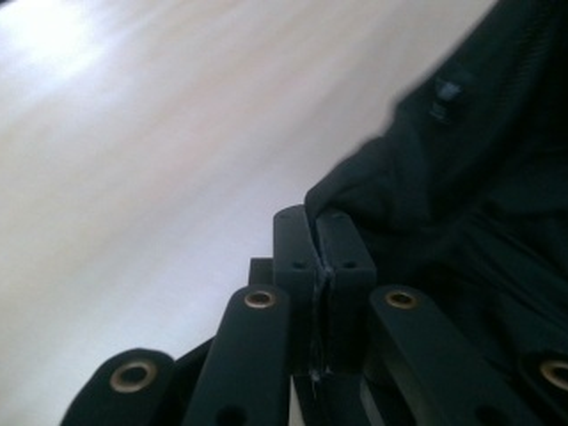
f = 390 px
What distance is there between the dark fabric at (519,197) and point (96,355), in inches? 10.1 inches
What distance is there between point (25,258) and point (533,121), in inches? 12.0 inches
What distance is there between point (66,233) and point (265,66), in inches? 6.7 inches
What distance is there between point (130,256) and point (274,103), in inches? 5.4 inches
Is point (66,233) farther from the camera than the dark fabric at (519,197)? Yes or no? No
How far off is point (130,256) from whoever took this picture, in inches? 8.1 inches
